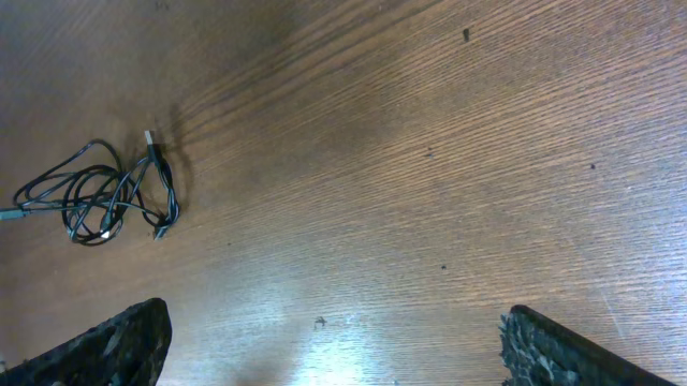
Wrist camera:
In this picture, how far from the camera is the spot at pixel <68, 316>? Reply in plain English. In this image, the depth of the spot at pixel <68, 316> is roughly 52.7 centimeters.
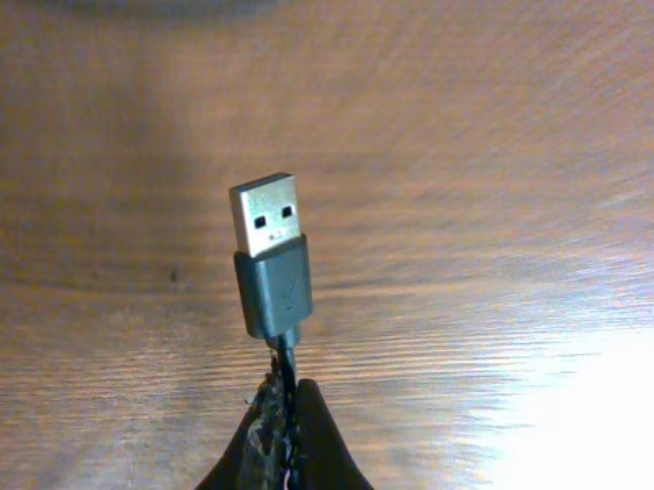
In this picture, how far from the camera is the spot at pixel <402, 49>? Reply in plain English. In this image, the depth of the spot at pixel <402, 49> is roughly 11.5 centimeters.
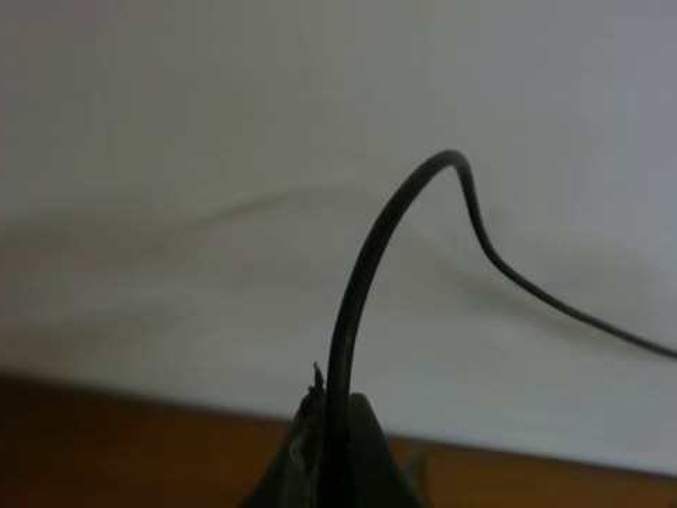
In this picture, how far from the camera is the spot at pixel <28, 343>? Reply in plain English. In this image, the depth of the spot at pixel <28, 343> is roughly 30.5 centimeters.
